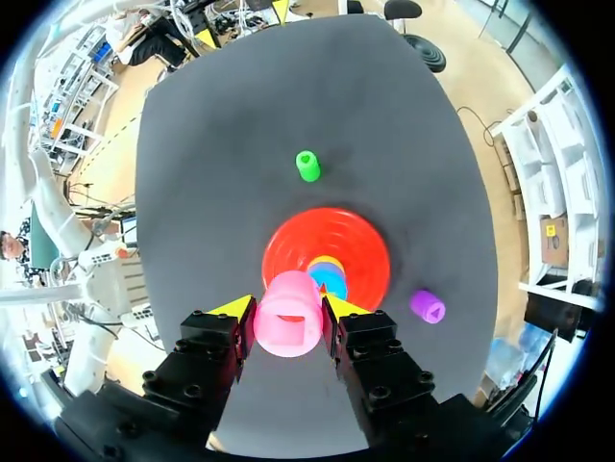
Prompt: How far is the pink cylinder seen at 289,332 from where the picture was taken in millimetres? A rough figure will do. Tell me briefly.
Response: The camera is separated from the pink cylinder seen at 289,332 by 83 millimeters.

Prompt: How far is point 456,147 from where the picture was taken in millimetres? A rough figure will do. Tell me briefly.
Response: The camera is separated from point 456,147 by 238 millimeters.

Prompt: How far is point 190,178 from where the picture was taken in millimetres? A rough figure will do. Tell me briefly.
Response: The camera is separated from point 190,178 by 322 millimeters.

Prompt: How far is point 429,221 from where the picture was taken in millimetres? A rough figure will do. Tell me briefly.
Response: The camera is separated from point 429,221 by 246 millimeters.

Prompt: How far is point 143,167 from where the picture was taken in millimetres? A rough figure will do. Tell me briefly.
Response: The camera is separated from point 143,167 by 354 millimeters.

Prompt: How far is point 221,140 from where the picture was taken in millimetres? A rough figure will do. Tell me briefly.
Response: The camera is separated from point 221,140 by 315 millimeters.

